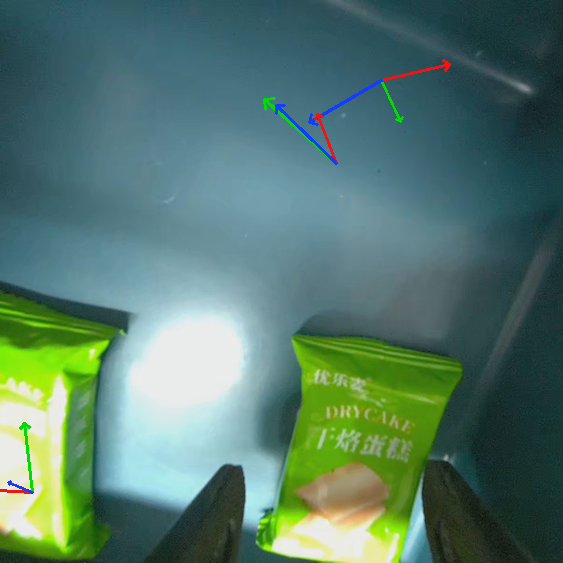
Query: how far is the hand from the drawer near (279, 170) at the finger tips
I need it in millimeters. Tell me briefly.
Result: Estimated at 86 millimeters.
